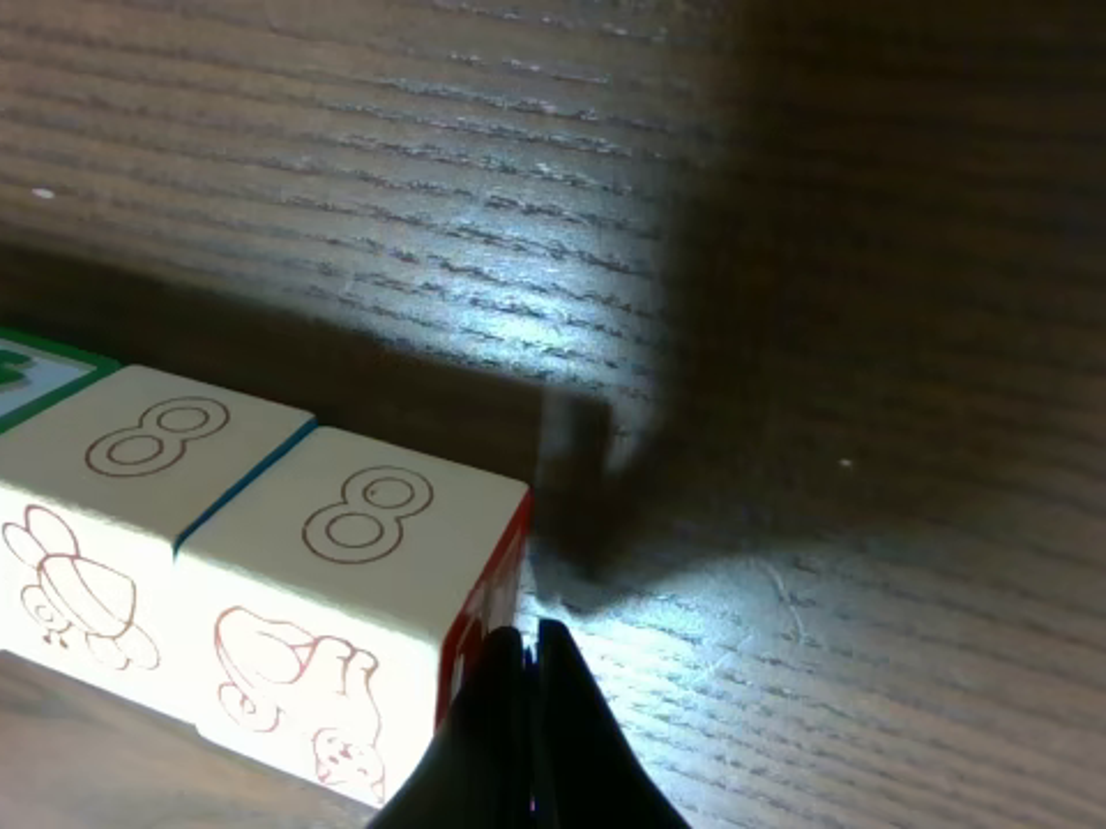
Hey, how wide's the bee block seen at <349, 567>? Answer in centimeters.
Somewhere near 3.4 cm.
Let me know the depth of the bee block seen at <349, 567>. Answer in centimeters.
The camera is 8.3 cm from the bee block seen at <349, 567>.
